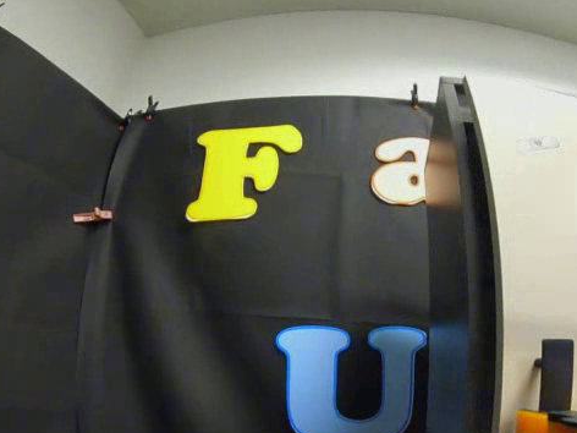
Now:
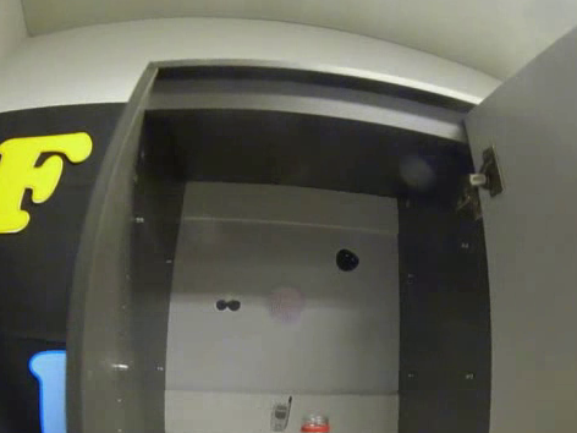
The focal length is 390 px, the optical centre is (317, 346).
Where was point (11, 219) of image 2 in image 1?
[237, 206]
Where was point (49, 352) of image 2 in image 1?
[299, 328]
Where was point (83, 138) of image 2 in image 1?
[290, 130]
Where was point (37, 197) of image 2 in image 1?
[260, 185]
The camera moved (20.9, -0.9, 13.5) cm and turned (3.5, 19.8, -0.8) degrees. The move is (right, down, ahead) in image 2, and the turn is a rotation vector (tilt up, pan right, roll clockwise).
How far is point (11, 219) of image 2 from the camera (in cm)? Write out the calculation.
Same point in image 1: (237, 206)
Lens distortion: too large to triangulate
Estimated depth ~ 63.0 cm
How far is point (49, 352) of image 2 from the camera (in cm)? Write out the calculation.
Same point in image 1: (299, 328)
Lens distortion: too large to triangulate
Estimated depth ~ 64.2 cm
